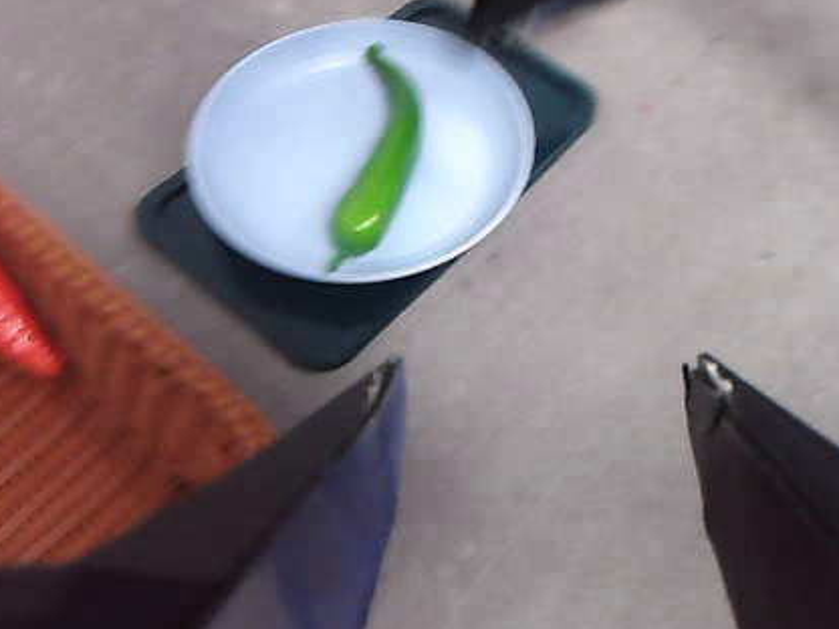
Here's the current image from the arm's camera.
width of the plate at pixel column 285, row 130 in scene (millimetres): 206
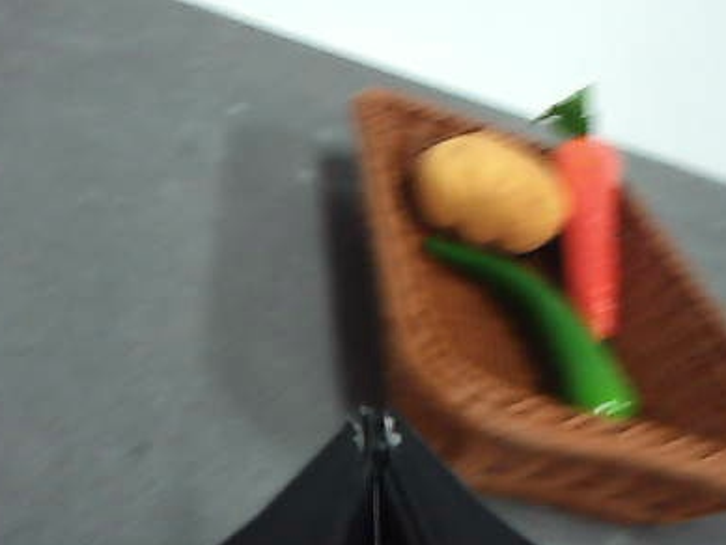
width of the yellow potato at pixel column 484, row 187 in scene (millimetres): 65
